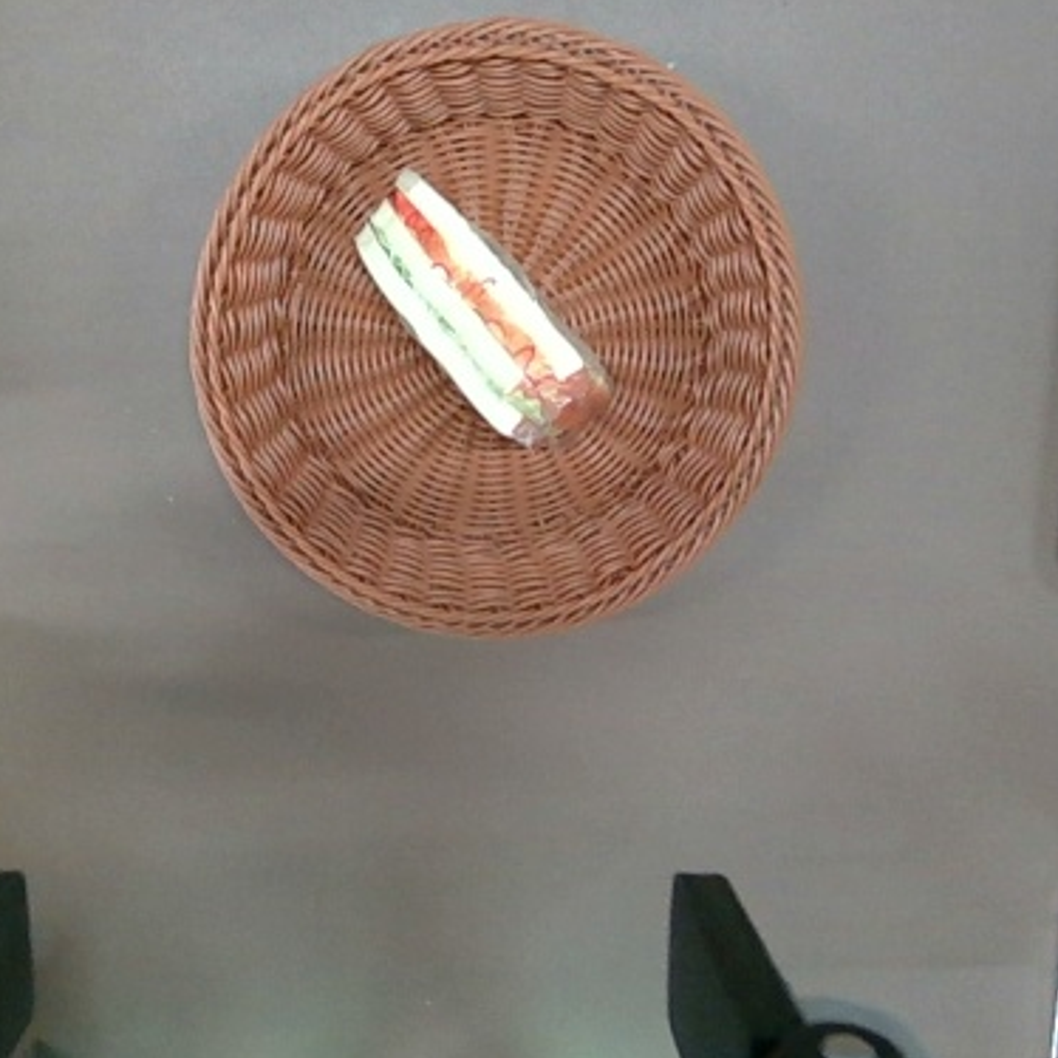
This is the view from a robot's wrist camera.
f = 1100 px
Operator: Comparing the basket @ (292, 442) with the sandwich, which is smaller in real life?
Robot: The sandwich
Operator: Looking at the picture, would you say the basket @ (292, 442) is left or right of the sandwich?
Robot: Left
